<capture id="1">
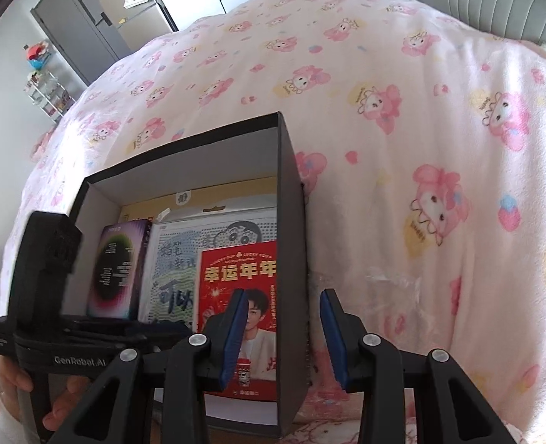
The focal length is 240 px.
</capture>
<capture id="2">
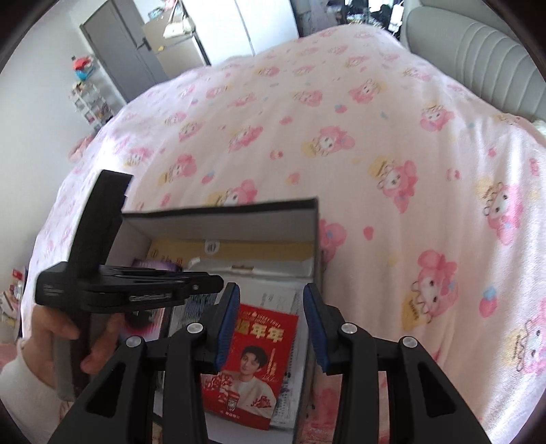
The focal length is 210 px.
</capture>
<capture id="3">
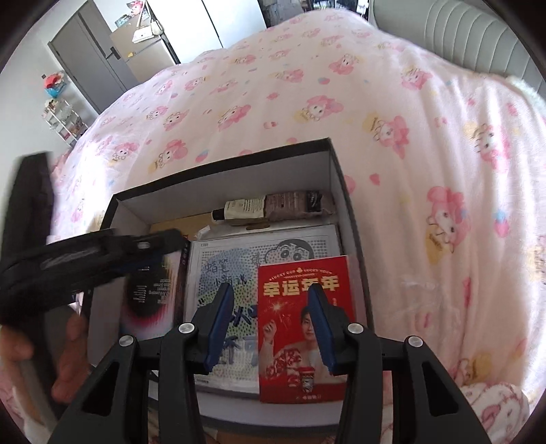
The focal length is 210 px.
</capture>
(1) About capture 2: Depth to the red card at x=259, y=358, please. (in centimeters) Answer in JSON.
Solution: {"result_cm": 19.0}
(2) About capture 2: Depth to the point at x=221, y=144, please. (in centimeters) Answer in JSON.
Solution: {"result_cm": 43.0}
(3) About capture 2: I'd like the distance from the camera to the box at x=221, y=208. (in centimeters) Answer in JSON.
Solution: {"result_cm": 22.2}
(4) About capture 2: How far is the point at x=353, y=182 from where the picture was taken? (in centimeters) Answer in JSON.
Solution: {"result_cm": 29.1}
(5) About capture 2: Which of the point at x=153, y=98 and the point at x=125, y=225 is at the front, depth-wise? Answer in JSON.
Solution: {"result": "point at x=125, y=225"}
